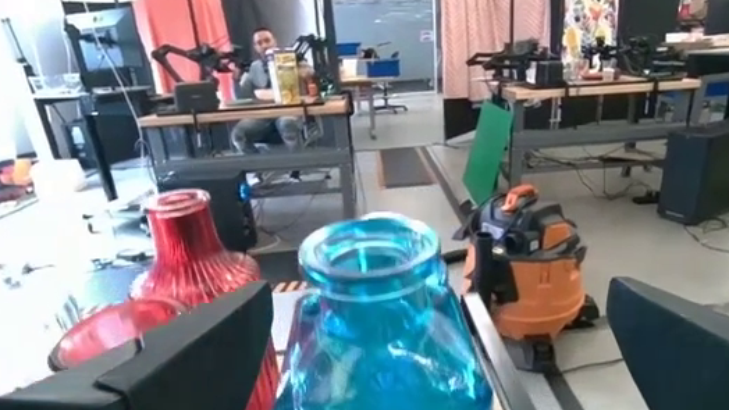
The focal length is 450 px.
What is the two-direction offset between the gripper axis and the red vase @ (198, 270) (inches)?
Left: 4.0 inches / down: 1.4 inches.
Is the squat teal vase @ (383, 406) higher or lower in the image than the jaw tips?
Lower.
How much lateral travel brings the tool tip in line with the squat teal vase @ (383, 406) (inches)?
Left: 0.6 inches.
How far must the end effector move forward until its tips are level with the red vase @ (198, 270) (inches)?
3.4 inches.
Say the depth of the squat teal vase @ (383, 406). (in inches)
4.8 inches.
